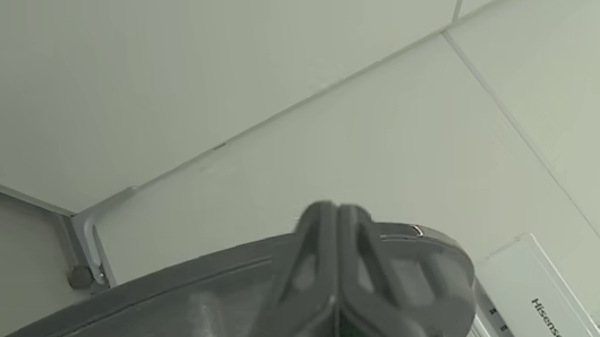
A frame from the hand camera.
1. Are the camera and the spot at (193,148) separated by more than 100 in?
no
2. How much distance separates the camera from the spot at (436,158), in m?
1.275 m
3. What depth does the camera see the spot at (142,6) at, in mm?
831 mm
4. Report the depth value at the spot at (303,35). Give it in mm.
1105 mm
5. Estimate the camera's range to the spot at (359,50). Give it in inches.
49.5 in
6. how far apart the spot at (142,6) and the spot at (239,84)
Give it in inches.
13.6 in
